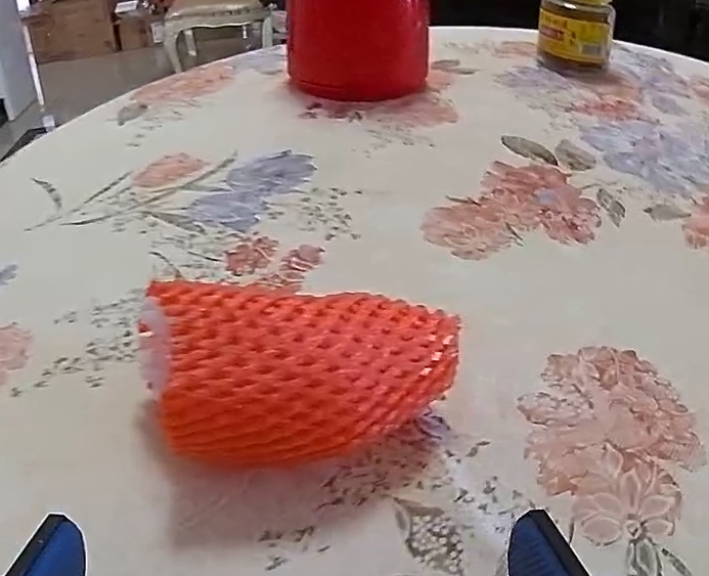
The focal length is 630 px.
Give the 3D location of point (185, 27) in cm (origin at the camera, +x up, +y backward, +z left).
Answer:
(117.2, -255.8, 71.6)

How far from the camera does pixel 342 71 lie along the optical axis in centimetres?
55.9

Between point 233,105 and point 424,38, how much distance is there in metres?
0.191

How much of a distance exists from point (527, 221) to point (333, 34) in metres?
0.264

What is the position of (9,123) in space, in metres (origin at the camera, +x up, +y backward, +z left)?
(0.931, -2.935, 1.805)

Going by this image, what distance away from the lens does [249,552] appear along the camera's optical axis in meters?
0.215

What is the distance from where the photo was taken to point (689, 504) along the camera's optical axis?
0.760ft

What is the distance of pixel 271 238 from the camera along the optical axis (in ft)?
1.262

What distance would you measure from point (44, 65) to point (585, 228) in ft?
13.284

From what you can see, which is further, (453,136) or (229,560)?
(453,136)

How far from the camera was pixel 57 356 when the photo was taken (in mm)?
297

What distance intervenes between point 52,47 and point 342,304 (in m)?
4.092

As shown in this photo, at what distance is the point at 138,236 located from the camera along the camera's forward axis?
386 mm

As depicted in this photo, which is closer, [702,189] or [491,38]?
[702,189]

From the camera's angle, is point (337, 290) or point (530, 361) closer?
point (530, 361)

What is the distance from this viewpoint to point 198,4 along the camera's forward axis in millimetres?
2574

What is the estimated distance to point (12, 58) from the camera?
2.873 meters

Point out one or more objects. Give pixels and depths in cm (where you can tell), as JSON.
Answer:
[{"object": "yellow-lidded jar", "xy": [576, 24], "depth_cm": 64.2}, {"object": "orange foam fruit net", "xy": [295, 371]}]
